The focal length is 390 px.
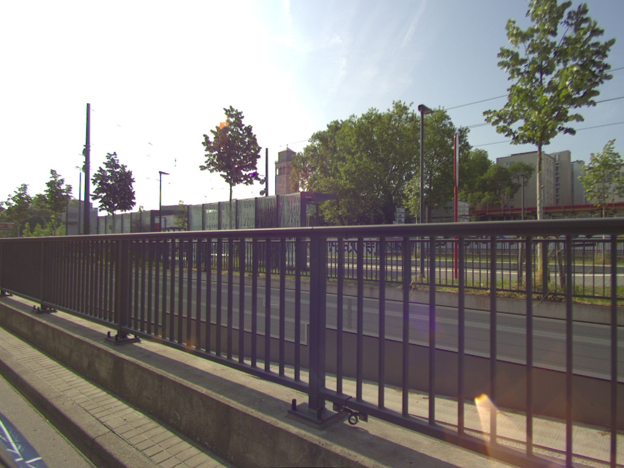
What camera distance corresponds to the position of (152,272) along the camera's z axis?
48.9 feet

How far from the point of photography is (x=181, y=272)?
13822 mm

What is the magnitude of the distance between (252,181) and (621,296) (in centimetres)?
1070

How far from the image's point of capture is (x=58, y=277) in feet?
16.0

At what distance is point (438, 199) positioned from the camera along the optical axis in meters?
55.5

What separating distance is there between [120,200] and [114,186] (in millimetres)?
770

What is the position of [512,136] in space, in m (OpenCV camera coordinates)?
(4.27, -2.02, 8.29)

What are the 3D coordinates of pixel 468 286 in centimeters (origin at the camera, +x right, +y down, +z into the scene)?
(312, 102, 776)

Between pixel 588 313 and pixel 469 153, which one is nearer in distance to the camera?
pixel 588 313

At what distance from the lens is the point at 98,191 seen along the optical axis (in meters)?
20.6

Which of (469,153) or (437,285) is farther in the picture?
(469,153)

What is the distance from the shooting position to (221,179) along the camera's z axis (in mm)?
14014

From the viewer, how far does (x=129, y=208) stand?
21.1m

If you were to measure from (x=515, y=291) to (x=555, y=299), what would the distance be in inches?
22.7

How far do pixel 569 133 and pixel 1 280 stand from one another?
10739 mm

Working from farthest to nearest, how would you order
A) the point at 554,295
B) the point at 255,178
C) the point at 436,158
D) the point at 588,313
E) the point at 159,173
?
1. the point at 436,158
2. the point at 159,173
3. the point at 255,178
4. the point at 554,295
5. the point at 588,313

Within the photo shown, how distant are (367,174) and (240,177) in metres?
31.6

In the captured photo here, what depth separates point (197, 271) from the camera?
44.0ft

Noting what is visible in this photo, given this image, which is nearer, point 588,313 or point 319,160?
point 588,313

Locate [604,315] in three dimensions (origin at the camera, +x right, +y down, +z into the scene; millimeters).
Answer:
(4337, 1176, 5792)

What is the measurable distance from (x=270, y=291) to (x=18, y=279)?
18.1 ft

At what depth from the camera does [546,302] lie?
6.31m

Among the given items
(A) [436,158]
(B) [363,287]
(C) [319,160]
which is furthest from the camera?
(A) [436,158]
